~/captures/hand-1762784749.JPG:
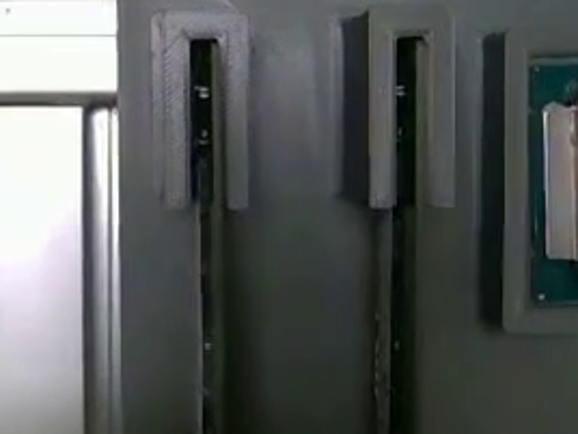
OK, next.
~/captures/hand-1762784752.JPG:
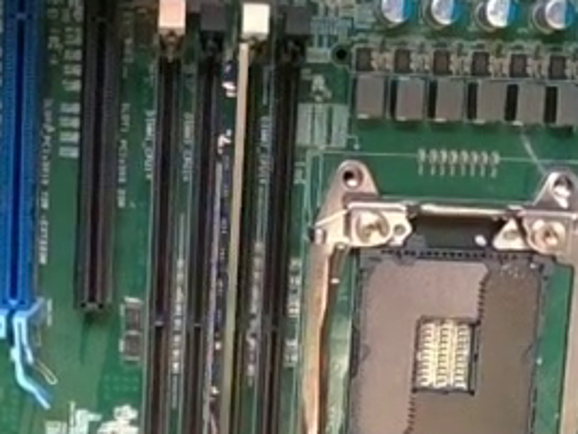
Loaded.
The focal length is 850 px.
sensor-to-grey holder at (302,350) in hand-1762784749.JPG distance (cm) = 17.6
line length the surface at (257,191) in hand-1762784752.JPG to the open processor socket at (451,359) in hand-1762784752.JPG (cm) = 7.1
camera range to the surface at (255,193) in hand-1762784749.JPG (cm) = 17.1
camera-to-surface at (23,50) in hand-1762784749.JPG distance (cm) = 17.0
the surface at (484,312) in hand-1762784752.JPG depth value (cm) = 24.1
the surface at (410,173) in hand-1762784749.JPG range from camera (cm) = 15.9
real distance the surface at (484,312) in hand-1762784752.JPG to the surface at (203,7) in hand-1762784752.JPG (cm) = 11.1
